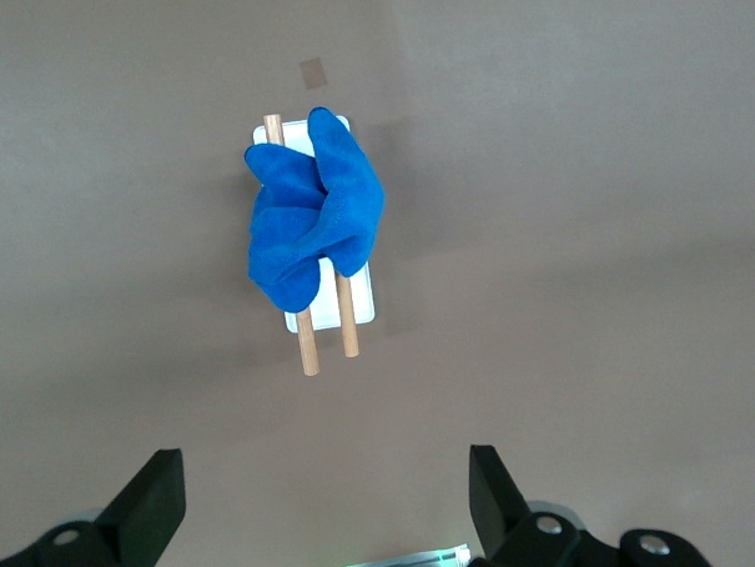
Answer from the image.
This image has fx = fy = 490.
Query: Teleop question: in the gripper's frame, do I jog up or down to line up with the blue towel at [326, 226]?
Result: up
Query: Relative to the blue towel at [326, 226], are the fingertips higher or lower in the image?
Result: lower
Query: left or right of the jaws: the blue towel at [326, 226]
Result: left
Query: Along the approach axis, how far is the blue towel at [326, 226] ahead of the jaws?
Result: around 0.212 metres
